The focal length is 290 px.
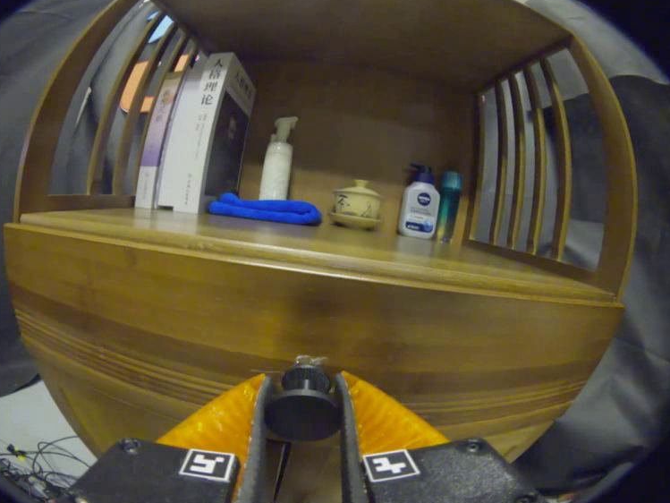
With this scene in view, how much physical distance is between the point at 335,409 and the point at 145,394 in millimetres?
137

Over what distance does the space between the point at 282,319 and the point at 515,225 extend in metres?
0.358

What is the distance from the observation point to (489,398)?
15.3 centimetres

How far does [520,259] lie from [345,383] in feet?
1.054

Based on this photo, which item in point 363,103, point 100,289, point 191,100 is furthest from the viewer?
point 363,103

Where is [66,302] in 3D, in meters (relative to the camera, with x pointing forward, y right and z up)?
(0.131, -0.187, -0.038)

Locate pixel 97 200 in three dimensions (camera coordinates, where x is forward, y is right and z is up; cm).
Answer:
(24.5, -27.5, 7.4)

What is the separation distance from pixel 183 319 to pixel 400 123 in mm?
498

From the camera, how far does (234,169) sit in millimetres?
434

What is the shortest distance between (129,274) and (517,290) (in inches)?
8.94

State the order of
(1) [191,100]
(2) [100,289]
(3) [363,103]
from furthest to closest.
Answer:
(3) [363,103] > (1) [191,100] > (2) [100,289]

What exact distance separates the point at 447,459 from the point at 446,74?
60.3 cm

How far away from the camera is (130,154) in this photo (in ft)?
1.004

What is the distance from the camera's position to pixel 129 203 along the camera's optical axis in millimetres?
312

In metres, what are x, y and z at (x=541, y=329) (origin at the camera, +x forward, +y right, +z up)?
(0.150, 0.142, -0.058)

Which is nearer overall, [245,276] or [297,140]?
[245,276]

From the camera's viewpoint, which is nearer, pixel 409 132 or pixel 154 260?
pixel 154 260

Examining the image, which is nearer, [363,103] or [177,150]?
[177,150]

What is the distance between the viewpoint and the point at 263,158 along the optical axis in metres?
0.470

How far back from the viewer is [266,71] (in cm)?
43.8

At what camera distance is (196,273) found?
0.436ft

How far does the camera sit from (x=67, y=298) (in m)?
0.131

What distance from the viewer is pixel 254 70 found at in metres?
0.436
